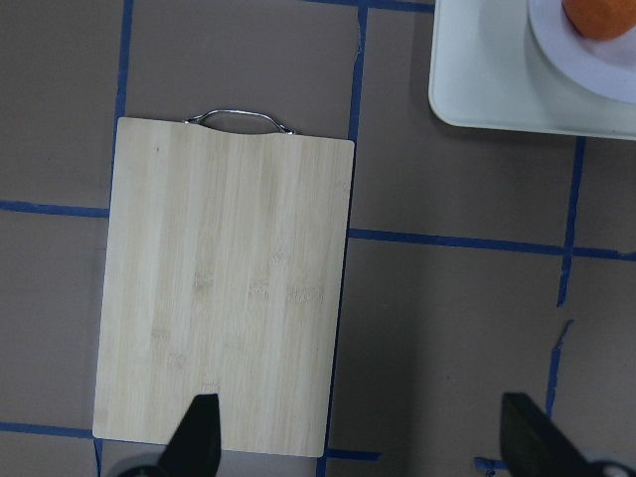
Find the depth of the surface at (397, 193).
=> 483 mm.
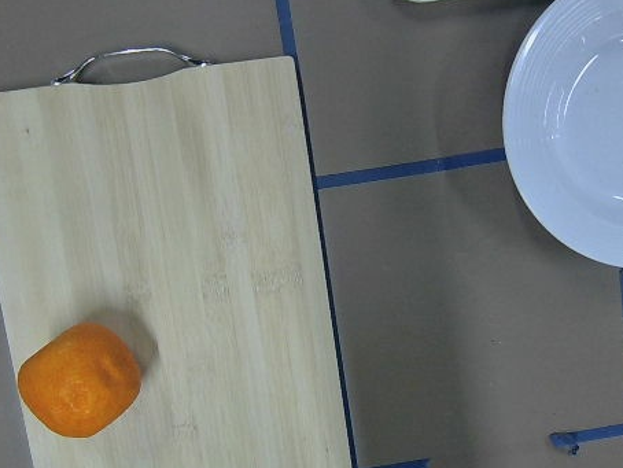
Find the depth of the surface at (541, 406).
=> 507 mm.
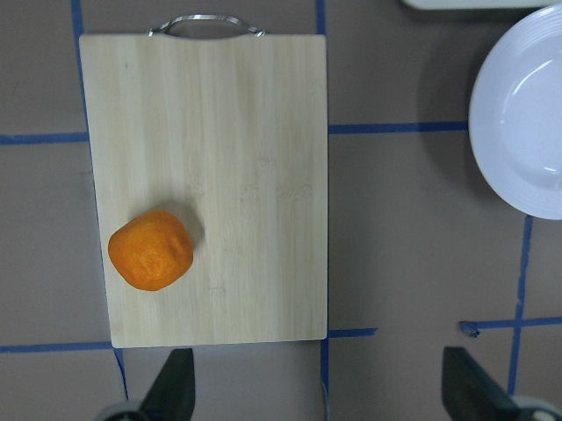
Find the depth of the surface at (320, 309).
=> 425 mm.
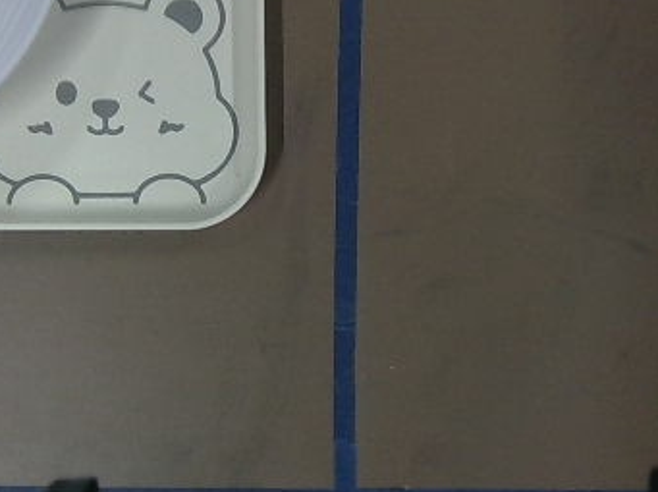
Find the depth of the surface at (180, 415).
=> 406 mm.
